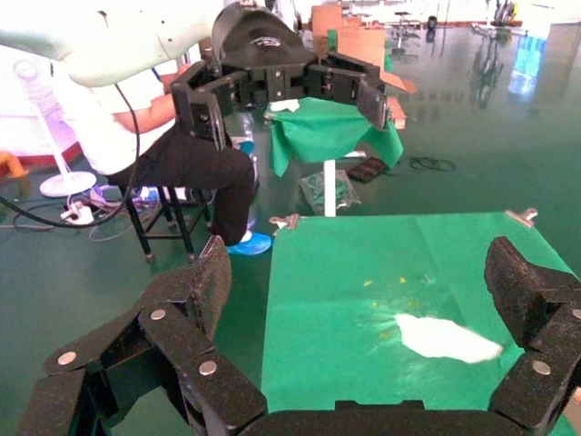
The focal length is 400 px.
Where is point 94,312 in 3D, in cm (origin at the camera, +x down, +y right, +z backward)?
(42.1, -86.0, -183.6)

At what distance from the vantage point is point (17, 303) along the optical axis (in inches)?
74.83

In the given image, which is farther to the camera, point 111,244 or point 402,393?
point 111,244

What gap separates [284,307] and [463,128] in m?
2.45

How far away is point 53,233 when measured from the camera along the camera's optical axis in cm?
235.9

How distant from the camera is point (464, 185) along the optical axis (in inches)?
81.98

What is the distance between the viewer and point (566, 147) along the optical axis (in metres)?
2.37

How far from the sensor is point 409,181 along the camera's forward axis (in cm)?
215.7

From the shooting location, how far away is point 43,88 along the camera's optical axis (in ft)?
7.46

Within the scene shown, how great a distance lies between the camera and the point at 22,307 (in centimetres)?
187.8

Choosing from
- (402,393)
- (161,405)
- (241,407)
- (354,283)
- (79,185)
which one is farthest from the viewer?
(79,185)

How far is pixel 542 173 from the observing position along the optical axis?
2.12 meters

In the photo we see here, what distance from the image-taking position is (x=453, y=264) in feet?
2.54

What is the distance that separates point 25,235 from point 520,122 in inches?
128.74

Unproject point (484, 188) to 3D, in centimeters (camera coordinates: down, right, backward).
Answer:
(-16.1, 105.0, -204.7)

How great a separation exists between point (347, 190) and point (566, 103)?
2.26 metres

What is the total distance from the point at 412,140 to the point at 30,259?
230.1cm

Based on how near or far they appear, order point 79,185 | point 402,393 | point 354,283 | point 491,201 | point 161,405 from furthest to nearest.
1. point 79,185
2. point 491,201
3. point 161,405
4. point 354,283
5. point 402,393

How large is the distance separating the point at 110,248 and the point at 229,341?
3.264 ft

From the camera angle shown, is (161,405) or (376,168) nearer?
(161,405)

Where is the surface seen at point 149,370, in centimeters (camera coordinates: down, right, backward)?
(3.7, -3.4, -10.1)

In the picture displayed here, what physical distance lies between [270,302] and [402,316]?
238mm

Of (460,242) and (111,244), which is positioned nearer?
(460,242)
